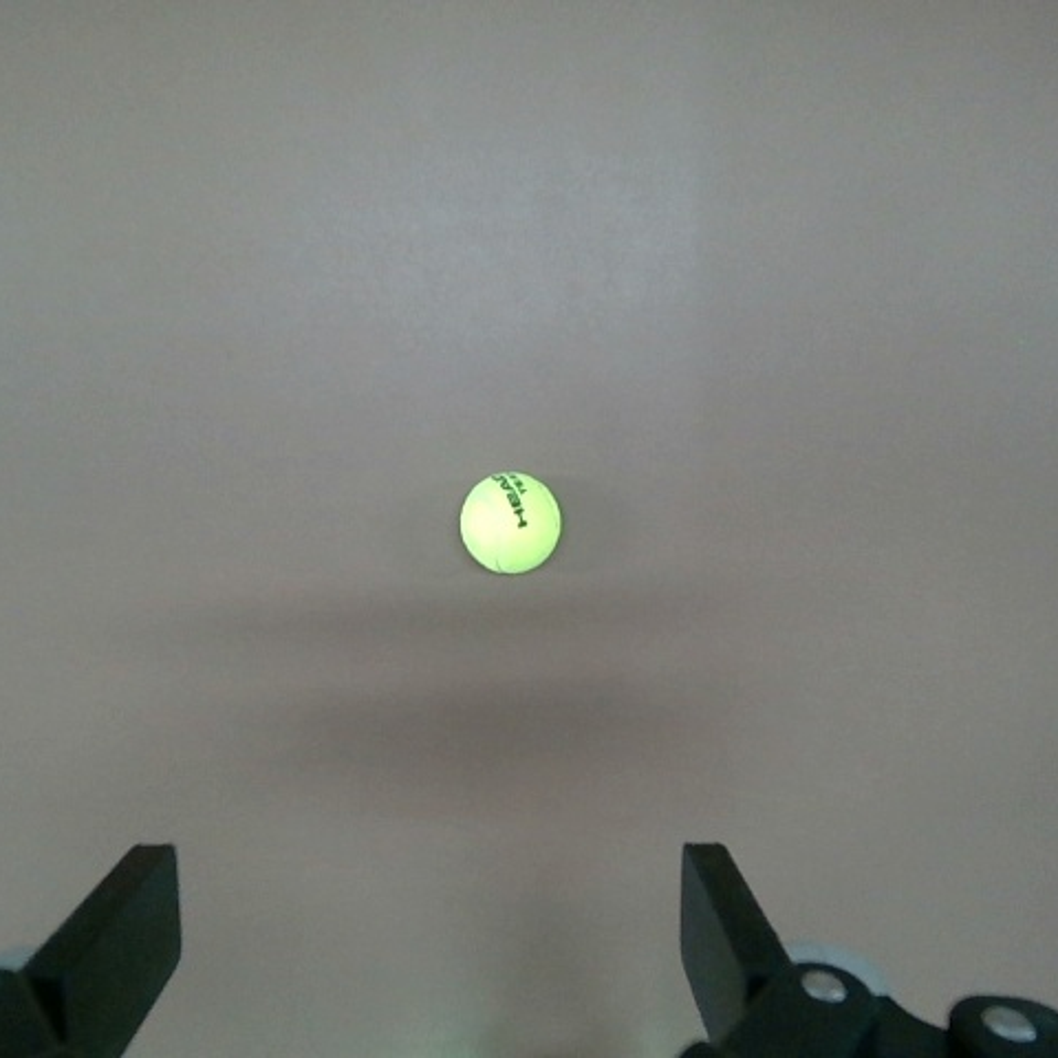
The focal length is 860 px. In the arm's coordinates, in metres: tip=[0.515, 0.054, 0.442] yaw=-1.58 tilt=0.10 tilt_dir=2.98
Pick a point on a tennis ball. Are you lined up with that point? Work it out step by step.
Tennis ball: at (512, 508)
Spot straight below the gripper: (480, 523)
Gap right in the picture ~ 0.021 m
Gap up in the picture ~ 0.010 m
Picture right, in the arm's axes = (cos(yaw), sin(yaw)) = (cos(-1.58), sin(-1.58)) = (-0.009, -1.000)
Picture up, in the arm's axes = (-sin(yaw), cos(yaw)) = (1.000, -0.009)
Move = gap right * picture right + gap up * picture up = 0.021 * (-0.009, -1.000) + 0.010 * (1.000, -0.009) = (0.010, -0.021) m
Target = tip + move = (0.515, 0.054) + (0.010, -0.021) = (0.525, 0.033) m
Length of the move = sqrt(0.010**2 + (-0.021)**2) = 0.023 m
Lined up (within 0.02 m)? 0.023 >= 0.02, so no
